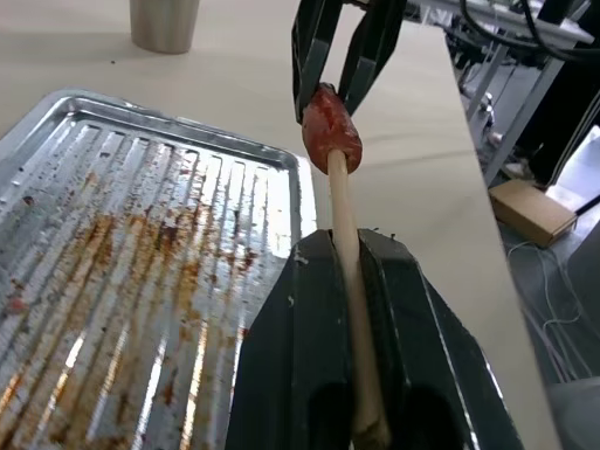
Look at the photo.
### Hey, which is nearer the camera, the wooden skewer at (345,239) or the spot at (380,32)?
the wooden skewer at (345,239)

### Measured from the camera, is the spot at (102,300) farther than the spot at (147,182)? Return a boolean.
false

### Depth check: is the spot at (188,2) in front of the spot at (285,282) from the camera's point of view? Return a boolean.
false

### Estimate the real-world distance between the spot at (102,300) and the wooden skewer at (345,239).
~12 cm

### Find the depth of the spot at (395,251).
~8 cm

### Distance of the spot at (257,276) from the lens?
~20 cm

